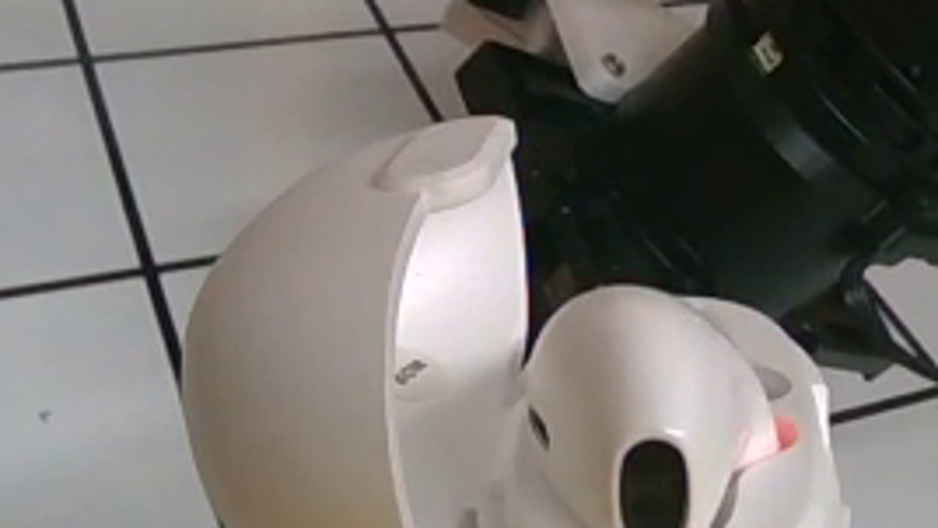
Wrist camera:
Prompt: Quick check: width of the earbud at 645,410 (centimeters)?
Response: 1.3 cm

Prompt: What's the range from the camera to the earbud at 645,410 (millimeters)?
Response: 70 mm

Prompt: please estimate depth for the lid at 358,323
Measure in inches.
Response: 2.8 in

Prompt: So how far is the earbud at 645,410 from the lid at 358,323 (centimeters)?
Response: 1.5 cm

